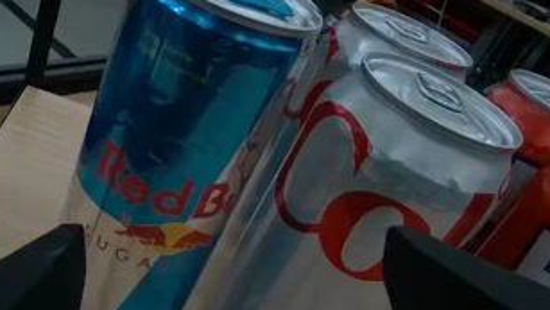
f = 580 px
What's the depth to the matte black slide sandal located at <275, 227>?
Not in frame.
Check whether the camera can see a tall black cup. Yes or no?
No.
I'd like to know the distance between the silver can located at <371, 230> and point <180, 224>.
Around 5.8 cm.
